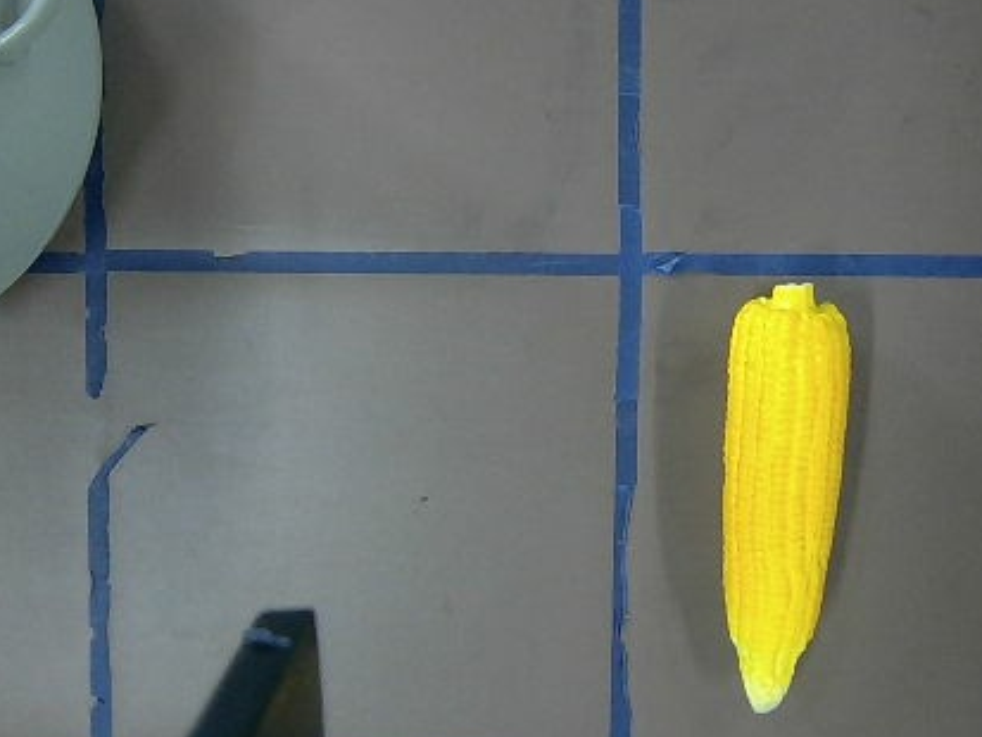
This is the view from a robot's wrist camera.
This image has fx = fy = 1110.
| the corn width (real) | 5.0 centimeters |
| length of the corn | 18.8 centimeters |
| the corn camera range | 45.9 centimeters |
